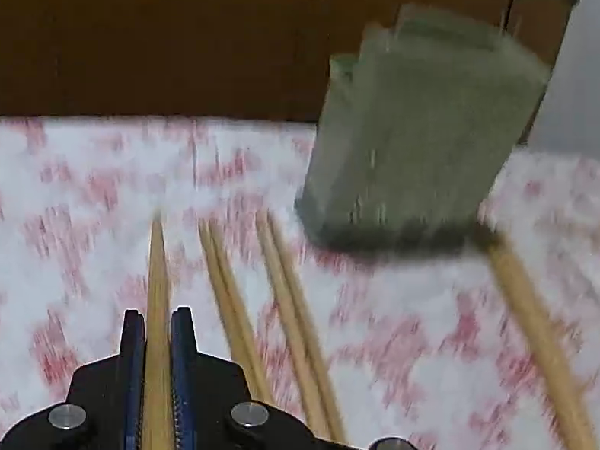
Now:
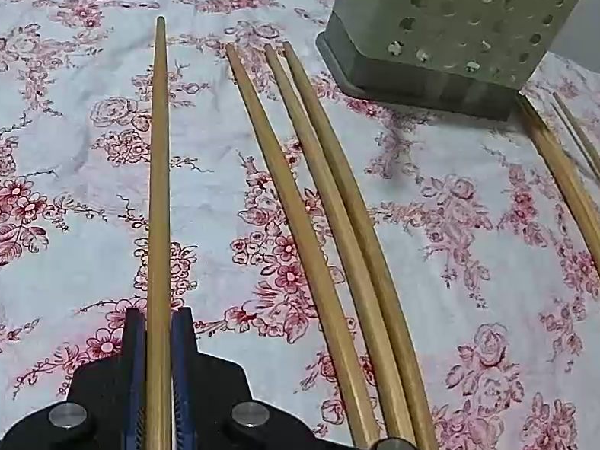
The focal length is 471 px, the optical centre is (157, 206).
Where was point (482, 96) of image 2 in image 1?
[437, 231]
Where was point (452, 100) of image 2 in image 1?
[410, 241]
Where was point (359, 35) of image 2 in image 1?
[326, 203]
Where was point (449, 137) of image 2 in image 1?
[405, 275]
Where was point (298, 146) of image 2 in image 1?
[275, 306]
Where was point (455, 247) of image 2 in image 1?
[397, 375]
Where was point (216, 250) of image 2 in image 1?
hidden
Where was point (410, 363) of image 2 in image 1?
out of view
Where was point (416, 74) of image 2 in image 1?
[374, 229]
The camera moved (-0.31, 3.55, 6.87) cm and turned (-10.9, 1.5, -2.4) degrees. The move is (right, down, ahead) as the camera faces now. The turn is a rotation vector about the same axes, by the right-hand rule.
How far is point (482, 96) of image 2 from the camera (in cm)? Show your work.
Same point in image 1: (437, 231)
Lens distortion: too large to triangulate
Depth: about 22.1 cm
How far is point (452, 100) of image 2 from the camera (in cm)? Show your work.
Same point in image 1: (410, 241)
Lens distortion: too large to triangulate
Depth: about 22.3 cm
